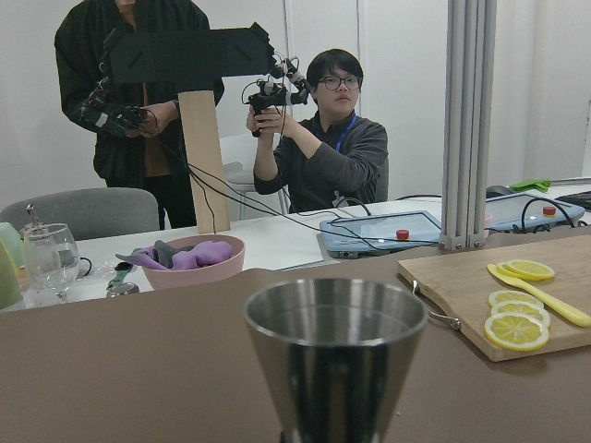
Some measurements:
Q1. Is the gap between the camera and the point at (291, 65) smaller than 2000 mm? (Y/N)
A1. Y

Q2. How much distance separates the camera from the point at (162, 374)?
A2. Maybe 44.4 cm.

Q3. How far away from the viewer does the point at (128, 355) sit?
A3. 48.2 cm or so.

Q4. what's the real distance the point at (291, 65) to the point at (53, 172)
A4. I get 165.2 cm.

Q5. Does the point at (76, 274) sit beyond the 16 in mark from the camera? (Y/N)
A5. Y

